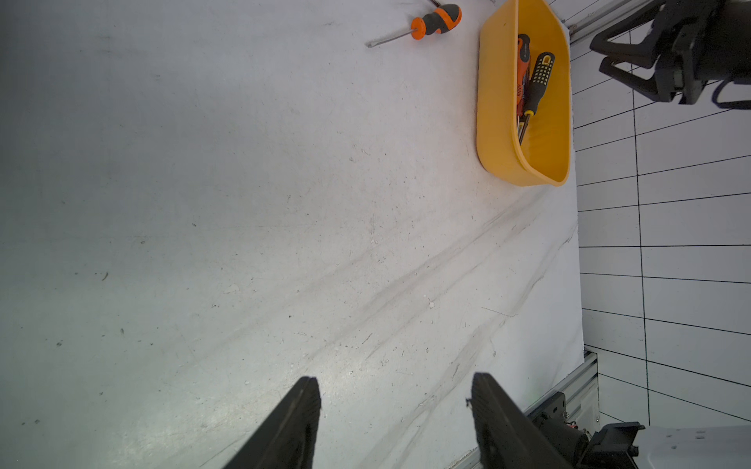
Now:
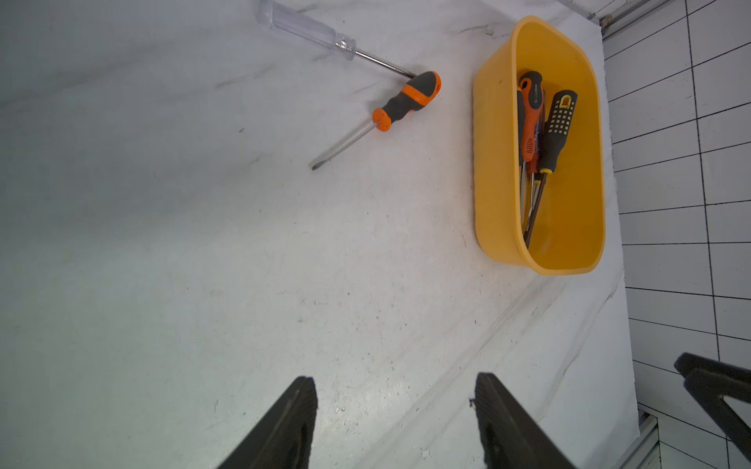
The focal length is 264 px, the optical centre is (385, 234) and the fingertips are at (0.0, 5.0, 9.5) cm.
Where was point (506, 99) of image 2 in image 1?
[509, 39]
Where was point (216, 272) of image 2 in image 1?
[296, 96]
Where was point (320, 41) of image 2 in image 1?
out of view
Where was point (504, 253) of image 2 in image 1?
[500, 155]
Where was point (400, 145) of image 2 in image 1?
[427, 57]
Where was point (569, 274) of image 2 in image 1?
[546, 183]
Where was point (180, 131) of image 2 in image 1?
out of view
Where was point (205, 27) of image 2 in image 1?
out of view
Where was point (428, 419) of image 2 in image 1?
[435, 278]
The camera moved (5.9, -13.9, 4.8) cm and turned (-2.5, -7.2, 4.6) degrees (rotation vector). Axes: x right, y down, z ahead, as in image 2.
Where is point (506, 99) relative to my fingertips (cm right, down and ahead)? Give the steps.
In image 1: (509, 39)
Lens distortion: small
With the camera's turn undone = (509, 39) rotated by (2.5, 7.2, -4.6) degrees = (539, -6)
Shift in y = -6 - 99 = -105 px
Pixels from centre = -6 - 234 = -240 px
Depth = (focal length * move down - pixels from centre * move ahead) / shift = (264 * (-13.9) - (-240) * 4.8) / (-105) = (-3669.6 - (-1152)) / (-105) = -2517.6 / (-105) = 24.0 cm
Right of the camera ~ 10.9 cm
Down from the camera ~ -11.5 cm
From the fingertips = (right, down, depth) - fingertips = (10.9, -11.5, 24.0) - (0.0, 5.0, 9.5) = (10.9, -16.5, 14.5) cm
Would the fingertips close on that exact spot? no
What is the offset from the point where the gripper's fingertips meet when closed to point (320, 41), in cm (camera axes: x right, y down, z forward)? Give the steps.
In image 1: out of view, so can't triangulate
Depth by eye ~ 21.5 cm
Right of the camera ~ -5.3 cm
Down from the camera ~ -14.8 cm
From the fingertips = (right, down, depth) - fingertips = (-5.3, -14.8, 21.5) - (0.0, 5.0, 9.5) = (-5.3, -19.8, 12.0) cm
Would the fingertips close on that exact spot? no
